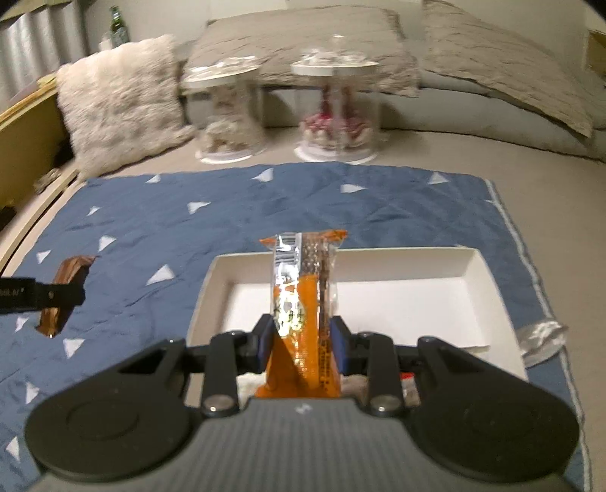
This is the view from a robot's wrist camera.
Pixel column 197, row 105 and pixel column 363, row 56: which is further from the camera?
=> It's pixel column 197, row 105.
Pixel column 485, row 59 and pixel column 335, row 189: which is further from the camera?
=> It's pixel column 485, row 59.
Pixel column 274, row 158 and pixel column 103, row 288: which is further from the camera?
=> It's pixel column 274, row 158.
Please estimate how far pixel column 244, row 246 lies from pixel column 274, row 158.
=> I get 32.1 cm.
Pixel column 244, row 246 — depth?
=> Pixel column 244, row 246 sits about 39.8 cm away.
